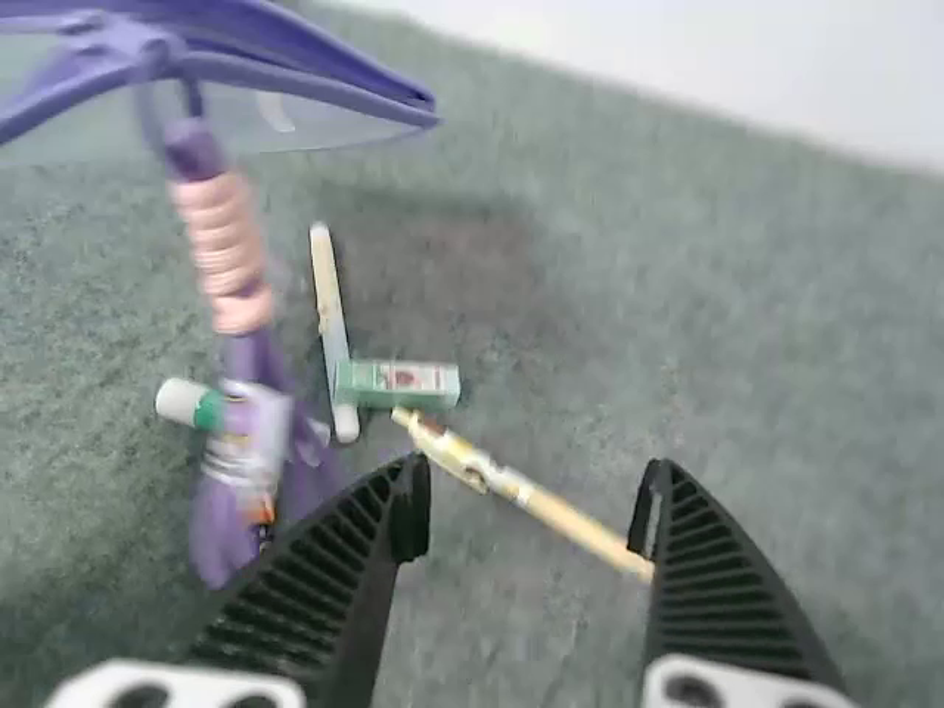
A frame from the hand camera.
Tip to tip, the small green eraser measures about 5.9 centimeters.
To fit around the small green eraser, the fingers should spread 2.1 centimeters.
From the camera's viewpoint, the farther of the white pen and the small green eraser is the white pen.
